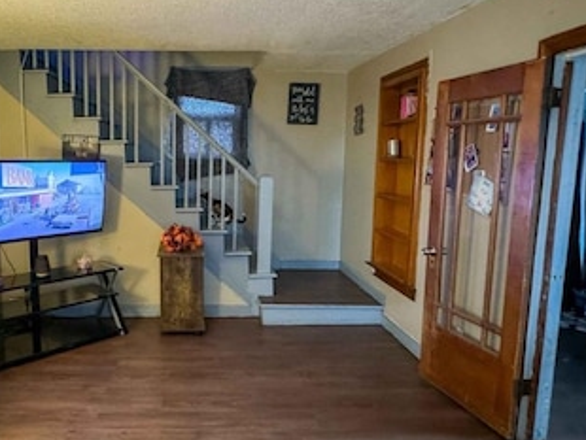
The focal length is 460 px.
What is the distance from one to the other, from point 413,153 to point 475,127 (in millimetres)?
1117

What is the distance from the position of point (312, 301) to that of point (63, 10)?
3172 mm

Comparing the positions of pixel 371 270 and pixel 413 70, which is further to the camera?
pixel 371 270

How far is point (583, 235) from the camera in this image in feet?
17.6

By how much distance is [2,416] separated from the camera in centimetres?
240

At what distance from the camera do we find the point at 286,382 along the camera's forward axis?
10.6ft

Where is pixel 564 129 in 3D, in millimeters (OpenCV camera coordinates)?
(1263, -445, 2609)

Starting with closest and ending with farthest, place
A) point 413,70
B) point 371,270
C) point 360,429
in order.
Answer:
point 360,429
point 413,70
point 371,270

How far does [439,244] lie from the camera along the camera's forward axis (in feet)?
10.8

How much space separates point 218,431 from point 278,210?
10.8 feet

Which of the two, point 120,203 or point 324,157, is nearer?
point 120,203

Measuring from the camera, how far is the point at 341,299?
4568 millimetres

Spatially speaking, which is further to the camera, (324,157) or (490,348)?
(324,157)

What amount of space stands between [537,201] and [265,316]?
2.37m

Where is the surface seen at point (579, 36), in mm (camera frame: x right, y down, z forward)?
(1220, -821, 2395)

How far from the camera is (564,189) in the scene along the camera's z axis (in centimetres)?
265

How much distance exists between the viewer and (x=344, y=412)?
292 centimetres

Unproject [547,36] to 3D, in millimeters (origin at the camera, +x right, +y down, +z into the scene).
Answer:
(1179, -896, 2579)

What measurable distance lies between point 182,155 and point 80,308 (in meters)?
1.98

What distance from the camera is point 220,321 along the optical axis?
4240 millimetres

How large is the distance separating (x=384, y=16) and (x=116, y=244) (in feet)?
9.46

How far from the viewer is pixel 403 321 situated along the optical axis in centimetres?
407

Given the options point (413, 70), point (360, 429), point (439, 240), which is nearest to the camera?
point (360, 429)
